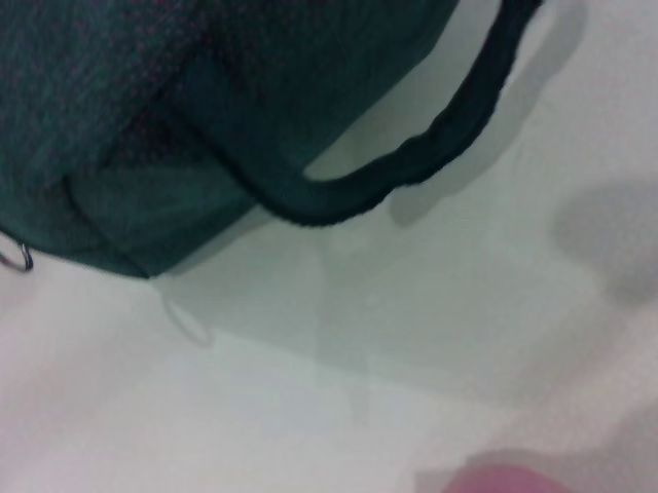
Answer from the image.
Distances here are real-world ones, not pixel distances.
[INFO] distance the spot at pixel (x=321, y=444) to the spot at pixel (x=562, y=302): 4.8 inches
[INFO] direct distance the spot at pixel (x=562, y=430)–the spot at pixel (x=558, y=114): 5.7 inches
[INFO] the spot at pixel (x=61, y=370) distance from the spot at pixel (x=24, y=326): 1.2 inches
